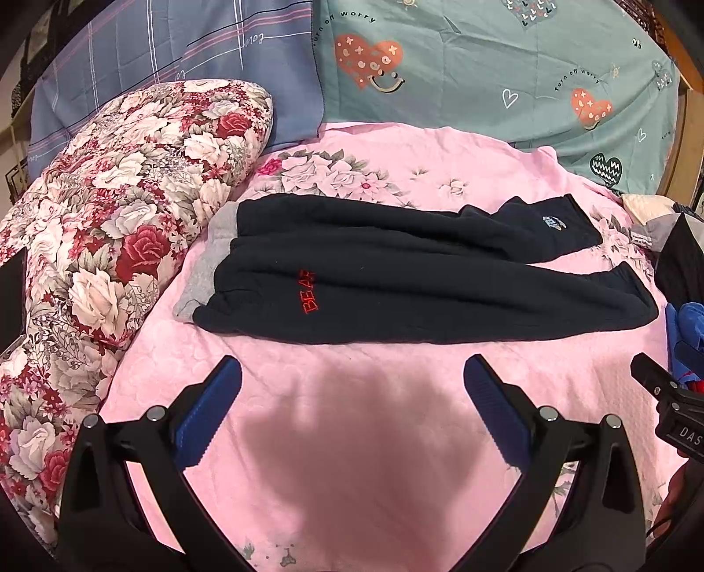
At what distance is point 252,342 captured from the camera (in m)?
0.24

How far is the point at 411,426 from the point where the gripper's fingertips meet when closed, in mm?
109

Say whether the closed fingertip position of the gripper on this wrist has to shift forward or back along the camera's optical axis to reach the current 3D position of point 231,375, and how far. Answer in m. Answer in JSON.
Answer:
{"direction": "back", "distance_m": 0.029}

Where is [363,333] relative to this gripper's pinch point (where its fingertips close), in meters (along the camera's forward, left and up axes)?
(0.114, -0.011, -0.013)

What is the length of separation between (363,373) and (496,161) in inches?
21.20

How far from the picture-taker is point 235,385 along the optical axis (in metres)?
0.10

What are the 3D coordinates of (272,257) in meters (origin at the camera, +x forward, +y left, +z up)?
(0.271, 0.081, 0.024)

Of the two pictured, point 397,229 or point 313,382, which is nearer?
point 313,382

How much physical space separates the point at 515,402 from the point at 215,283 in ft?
0.92

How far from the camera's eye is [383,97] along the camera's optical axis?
0.52 m

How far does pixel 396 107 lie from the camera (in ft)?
1.75

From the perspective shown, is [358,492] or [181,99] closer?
[358,492]

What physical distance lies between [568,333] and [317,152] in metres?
0.51

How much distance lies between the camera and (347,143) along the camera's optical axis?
50.4cm

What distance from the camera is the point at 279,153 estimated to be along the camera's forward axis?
1.685ft

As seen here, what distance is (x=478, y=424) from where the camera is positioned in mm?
184

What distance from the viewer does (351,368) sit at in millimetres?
227

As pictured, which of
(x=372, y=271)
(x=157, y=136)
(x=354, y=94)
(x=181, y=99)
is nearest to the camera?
(x=372, y=271)

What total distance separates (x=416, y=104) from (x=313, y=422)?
0.64 meters

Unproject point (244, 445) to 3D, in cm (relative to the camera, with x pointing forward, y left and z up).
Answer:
(17.2, 8.3, -12.8)

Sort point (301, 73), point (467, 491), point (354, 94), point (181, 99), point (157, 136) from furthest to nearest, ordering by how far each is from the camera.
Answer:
1. point (354, 94)
2. point (301, 73)
3. point (181, 99)
4. point (157, 136)
5. point (467, 491)

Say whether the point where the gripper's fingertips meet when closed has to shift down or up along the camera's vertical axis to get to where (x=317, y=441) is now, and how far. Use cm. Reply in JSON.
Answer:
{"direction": "down", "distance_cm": 8.7}

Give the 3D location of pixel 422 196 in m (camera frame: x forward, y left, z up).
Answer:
(0.414, -0.116, 0.137)

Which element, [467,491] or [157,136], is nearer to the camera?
[467,491]

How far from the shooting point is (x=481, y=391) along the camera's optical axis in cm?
9.5

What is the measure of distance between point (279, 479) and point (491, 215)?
0.41m

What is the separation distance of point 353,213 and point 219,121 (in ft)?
0.98
